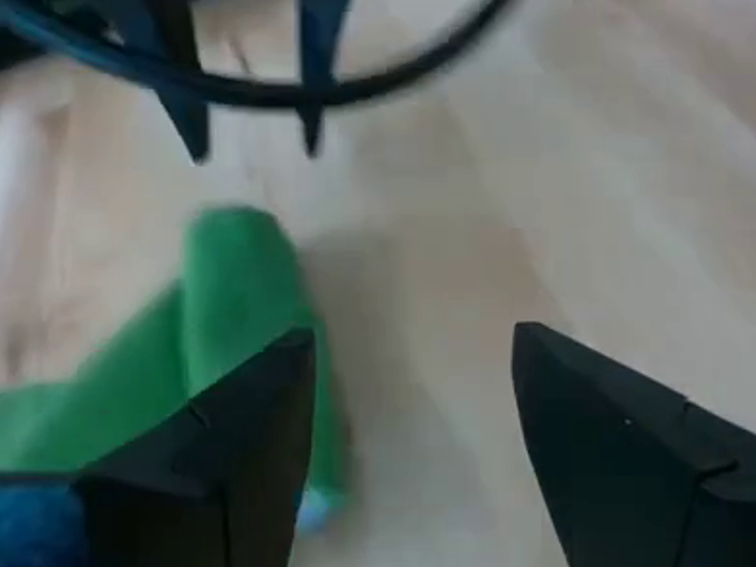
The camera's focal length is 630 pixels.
The roll at 244,285 is positioned to the gripper's left.
The camera's distance to the roll at 244,285 comes out to 0.192 metres.
